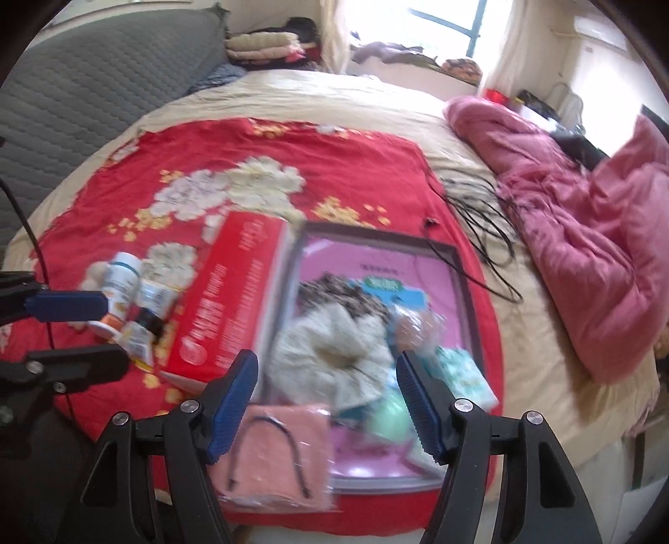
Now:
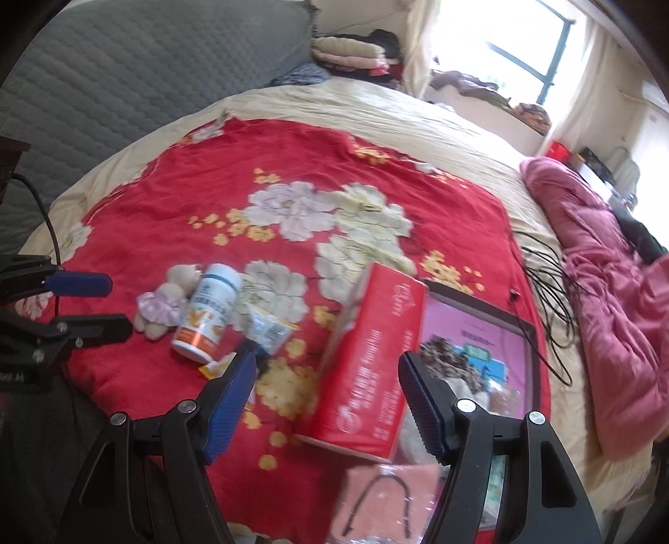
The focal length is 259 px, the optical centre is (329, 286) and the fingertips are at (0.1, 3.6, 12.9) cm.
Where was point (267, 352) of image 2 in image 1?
[157, 316]
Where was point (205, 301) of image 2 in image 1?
[108, 283]
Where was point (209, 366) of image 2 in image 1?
[115, 338]
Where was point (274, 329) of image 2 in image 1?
[160, 294]
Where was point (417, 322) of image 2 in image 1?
[270, 252]
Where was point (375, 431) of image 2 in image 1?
[218, 359]
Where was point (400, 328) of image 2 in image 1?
[248, 260]
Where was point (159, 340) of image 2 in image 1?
[85, 329]
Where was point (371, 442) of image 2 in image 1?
[216, 372]
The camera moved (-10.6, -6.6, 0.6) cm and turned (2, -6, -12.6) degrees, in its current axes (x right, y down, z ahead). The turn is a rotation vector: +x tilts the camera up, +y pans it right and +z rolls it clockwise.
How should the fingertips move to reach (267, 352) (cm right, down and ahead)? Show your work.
Match in image 1: (157, 316)
Lens distortion: too large to triangulate
Depth: about 24.9 cm
Right of the camera: about -6.2 cm
Down from the camera: about 6.7 cm
Offset = (right, down, depth) - fingertips = (-6.2, 6.7, 24.9) - (0.1, 3.6, 12.9) = (-6.3, 3.1, 12.0) cm
Between the fingers? no
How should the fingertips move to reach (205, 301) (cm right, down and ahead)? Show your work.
Match in image 1: (108, 283)
Lens distortion: too large to triangulate
Depth: about 25.2 cm
Right of the camera: about -13.1 cm
Down from the camera: about 1.6 cm
Offset = (right, down, depth) - fingertips = (-13.1, 1.6, 25.2) - (0.1, 3.6, 12.9) = (-13.2, -2.0, 12.3) cm
Between the fingers? no
